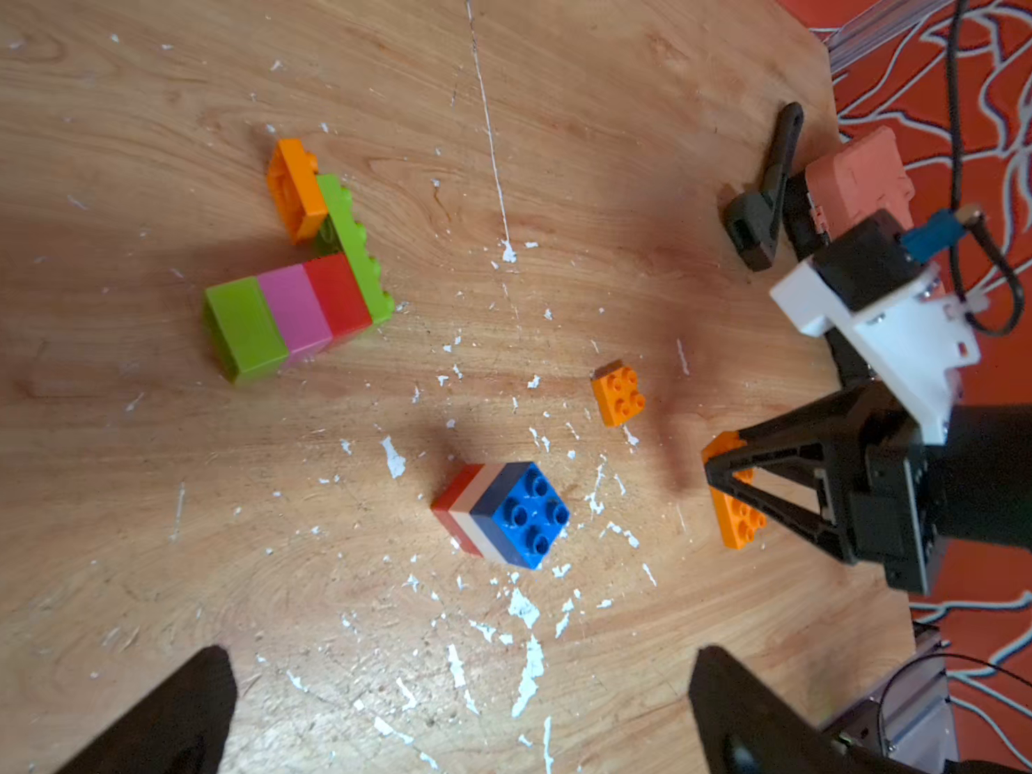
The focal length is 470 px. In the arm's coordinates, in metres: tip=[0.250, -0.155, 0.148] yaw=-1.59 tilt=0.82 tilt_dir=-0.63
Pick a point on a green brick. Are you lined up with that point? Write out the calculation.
Green brick: at (250, 343)
Spot straight below the gripper: (302, 576)
Offset right in the image: about -0.032 m
Offset up in the image: about 0.085 m
Image right, in the arm's axes = (cos(yaw), sin(yaw)) = (cos(-1.59), sin(-1.59)) = (-0.019, -1.000)
Image up, in the arm's axes = (-sin(yaw), cos(yaw)) = (1.000, -0.019)
Move = offset right * image right + offset up * image up = -0.032 * (-0.019, -1.000) + 0.085 * (1.000, -0.019) = (0.086, 0.030) m
Target = tip + move = (0.250, -0.155) + (0.086, 0.030) = (0.336, -0.125) m
Distance to move = sqrt(0.086^2 + 0.030^2) = 0.091 m
Lined up (within 0.02 m)? 0.091 >= 0.02, so no
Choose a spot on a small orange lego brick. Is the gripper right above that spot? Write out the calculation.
Small orange lego brick: at (621, 402)
Spot straight below the gripper: (302, 576)
Offset right in the image: about 0.195 m
Offset up in the image: about 0.088 m
Image right, in the arm's axes = (cos(yaw), sin(yaw)) = (cos(-1.59), sin(-1.59)) = (-0.019, -1.000)
Image up, in the arm's axes = (-sin(yaw), cos(yaw)) = (1.000, -0.019)
Move = offset right * image right + offset up * image up = 0.195 * (-0.019, -1.000) + 0.088 * (1.000, -0.019) = (0.084, -0.197) m
Target = tip + move = (0.250, -0.155) + (0.084, -0.197) = (0.334, -0.352) m
Distance to move = sqrt(0.084^2 + (-0.197)^2) = 0.214 m
Lined up (within 0.02 m)? 0.214 >= 0.02, so no
